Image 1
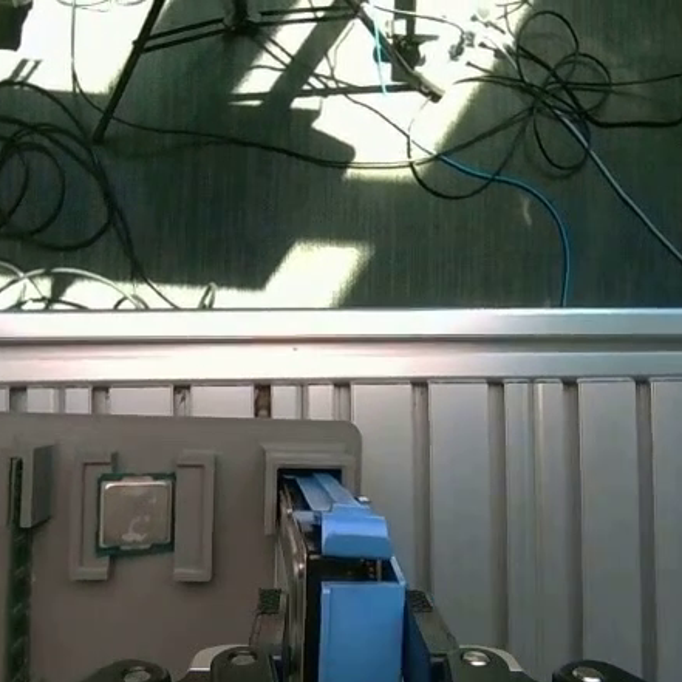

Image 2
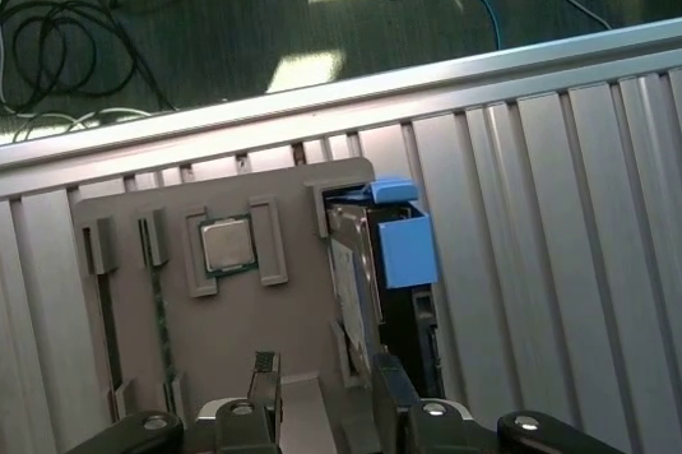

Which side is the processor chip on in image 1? Left
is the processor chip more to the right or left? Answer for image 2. Left
